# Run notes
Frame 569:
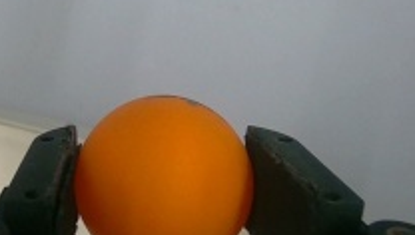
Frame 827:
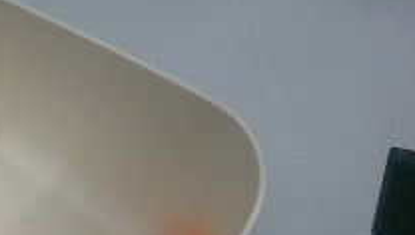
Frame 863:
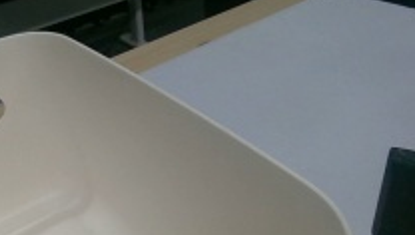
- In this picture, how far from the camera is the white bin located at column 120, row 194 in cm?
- 31.0 centimetres
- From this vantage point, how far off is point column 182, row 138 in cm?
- 22.3 centimetres
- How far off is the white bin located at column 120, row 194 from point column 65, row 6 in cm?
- 170.8 centimetres
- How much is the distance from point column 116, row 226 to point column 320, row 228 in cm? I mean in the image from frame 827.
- 13.3 centimetres
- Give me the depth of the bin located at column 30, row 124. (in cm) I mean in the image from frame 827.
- 28.4 centimetres
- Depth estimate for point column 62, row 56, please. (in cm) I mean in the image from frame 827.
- 20.1 centimetres
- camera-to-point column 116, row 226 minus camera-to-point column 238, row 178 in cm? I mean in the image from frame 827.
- 11.0 centimetres
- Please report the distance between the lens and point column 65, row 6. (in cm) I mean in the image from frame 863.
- 183.1 centimetres
